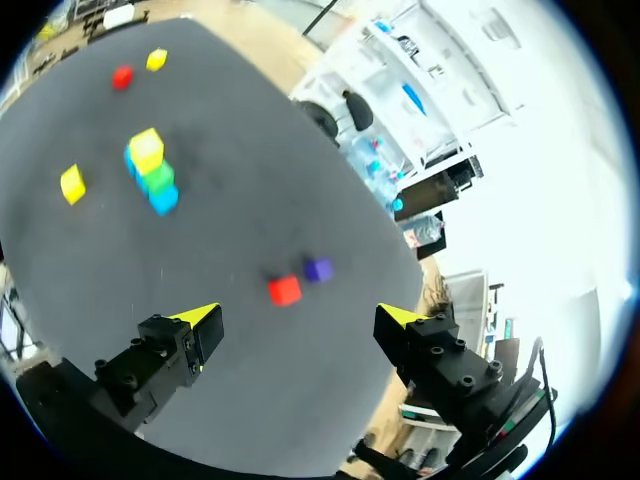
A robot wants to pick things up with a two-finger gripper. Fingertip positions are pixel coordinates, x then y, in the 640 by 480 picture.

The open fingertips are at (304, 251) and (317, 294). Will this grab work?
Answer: Yes

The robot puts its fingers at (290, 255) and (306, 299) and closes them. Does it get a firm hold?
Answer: No

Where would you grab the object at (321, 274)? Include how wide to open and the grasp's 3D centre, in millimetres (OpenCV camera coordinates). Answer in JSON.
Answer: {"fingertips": [[305, 254], [321, 289]], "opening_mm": 65, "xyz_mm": [13, 64, 342]}

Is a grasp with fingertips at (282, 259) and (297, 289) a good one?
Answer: No

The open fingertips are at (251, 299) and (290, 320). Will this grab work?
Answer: No

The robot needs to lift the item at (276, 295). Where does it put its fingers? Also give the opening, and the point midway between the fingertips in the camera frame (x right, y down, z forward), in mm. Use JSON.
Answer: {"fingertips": [[261, 303], [300, 282]], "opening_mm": 73, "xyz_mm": [-34, 88, 301]}

